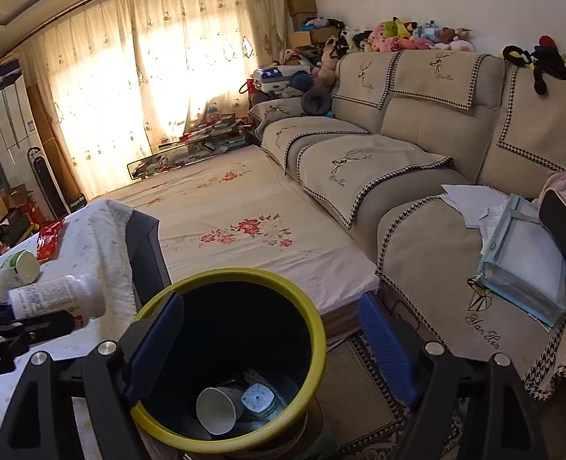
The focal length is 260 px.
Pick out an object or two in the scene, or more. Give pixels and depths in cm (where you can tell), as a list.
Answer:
- paper cup (215, 411): 29.9 cm
- beige sofa (422, 152): 103.3 cm
- bin (318, 332): 24.0 cm
- small lidded container (258, 398)
- held bottle (55, 295)
- flowered cover (239, 212): 141.2 cm

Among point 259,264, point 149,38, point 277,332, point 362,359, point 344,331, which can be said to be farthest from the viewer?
point 149,38

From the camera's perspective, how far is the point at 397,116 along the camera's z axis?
4.206 ft

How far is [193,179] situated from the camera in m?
1.958

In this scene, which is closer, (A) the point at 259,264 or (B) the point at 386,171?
(B) the point at 386,171

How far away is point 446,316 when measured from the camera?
20.45 inches

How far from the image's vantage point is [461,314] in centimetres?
47.7

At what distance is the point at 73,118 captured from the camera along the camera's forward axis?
1927mm

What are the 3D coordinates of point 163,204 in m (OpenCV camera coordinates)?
(-0.818, -0.173, 1.674)

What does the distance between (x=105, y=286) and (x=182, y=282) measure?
0.119m

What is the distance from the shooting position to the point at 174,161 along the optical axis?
91.78 inches

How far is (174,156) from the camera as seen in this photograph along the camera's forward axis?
2319mm

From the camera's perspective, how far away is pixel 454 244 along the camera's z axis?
563 mm

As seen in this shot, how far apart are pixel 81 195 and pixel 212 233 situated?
215.1 centimetres

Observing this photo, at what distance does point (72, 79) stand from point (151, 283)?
2757 mm

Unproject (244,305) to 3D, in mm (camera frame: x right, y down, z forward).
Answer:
(-51, 100, 338)

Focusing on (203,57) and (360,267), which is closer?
(360,267)

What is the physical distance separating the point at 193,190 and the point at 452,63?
1.785 meters
